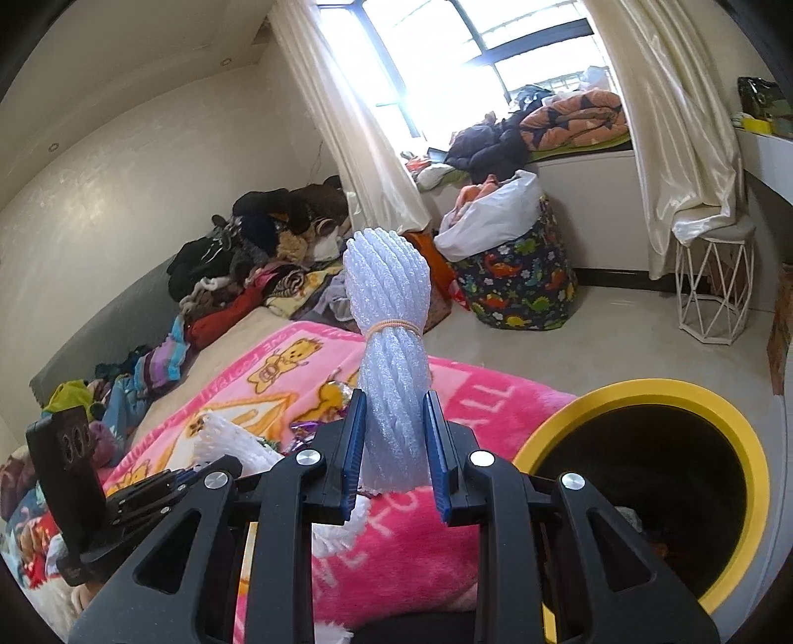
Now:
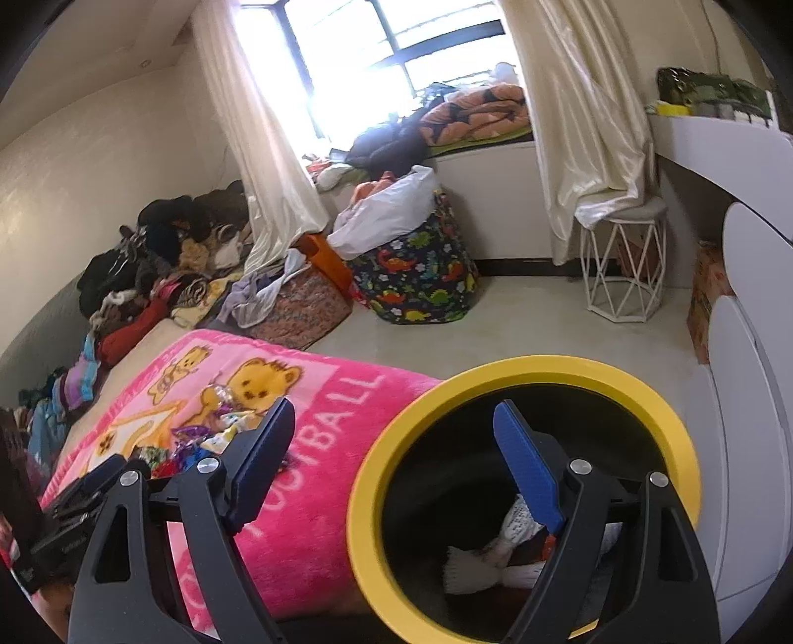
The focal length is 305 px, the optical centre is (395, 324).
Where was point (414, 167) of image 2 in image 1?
[518, 172]
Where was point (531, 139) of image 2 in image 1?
[628, 148]
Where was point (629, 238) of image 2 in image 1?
[721, 257]
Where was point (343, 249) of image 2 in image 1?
[450, 251]
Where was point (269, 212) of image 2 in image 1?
[369, 209]
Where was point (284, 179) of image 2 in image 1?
[383, 176]
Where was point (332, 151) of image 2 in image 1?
[430, 151]
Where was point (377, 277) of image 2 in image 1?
[482, 280]
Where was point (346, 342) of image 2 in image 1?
[445, 342]
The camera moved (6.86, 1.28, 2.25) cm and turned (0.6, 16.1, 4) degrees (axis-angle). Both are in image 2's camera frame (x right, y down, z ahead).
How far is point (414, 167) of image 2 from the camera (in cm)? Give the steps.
Match in image 1: (518, 172)
Lens distortion: too large to triangulate
Depth by eye ≈ 118.4 cm
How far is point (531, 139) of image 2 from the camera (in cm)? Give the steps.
Match in image 1: (628, 148)
Lens distortion: too large to triangulate
Depth by eye ≈ 97.3 cm
